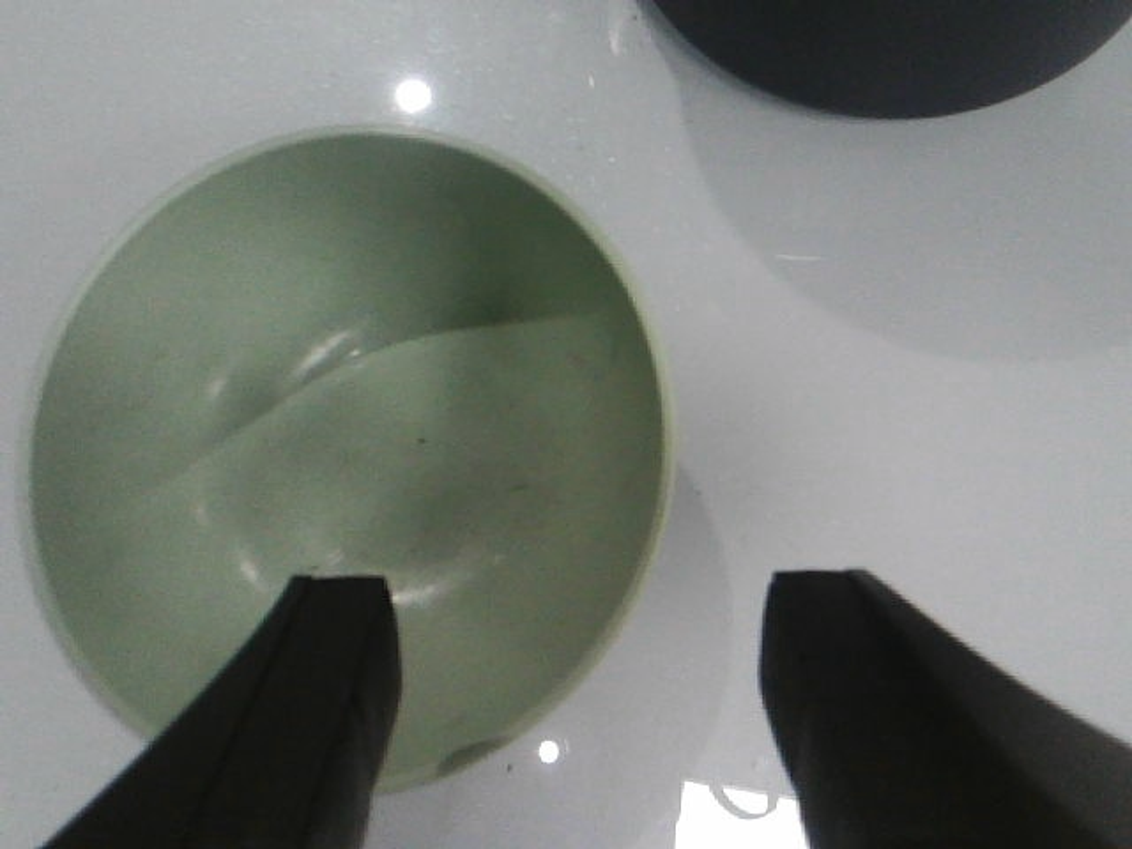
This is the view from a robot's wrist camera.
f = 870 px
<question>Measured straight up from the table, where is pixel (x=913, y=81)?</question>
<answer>Its height is 2.2 cm.</answer>
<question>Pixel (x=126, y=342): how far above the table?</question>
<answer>Its height is 4.0 cm.</answer>
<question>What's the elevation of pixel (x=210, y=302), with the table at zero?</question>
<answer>Its height is 2.9 cm.</answer>
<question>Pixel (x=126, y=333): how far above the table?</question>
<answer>Its height is 4.1 cm.</answer>
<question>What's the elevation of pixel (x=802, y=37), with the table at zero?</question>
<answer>It's 3.3 cm up.</answer>
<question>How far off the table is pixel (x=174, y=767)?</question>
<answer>Its height is 15.8 cm.</answer>
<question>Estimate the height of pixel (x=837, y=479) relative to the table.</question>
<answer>It's 0.0 cm up.</answer>
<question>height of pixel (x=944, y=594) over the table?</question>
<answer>Its height is 0.0 cm.</answer>
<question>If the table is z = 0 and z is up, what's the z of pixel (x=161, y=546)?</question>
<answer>Its height is 2.6 cm.</answer>
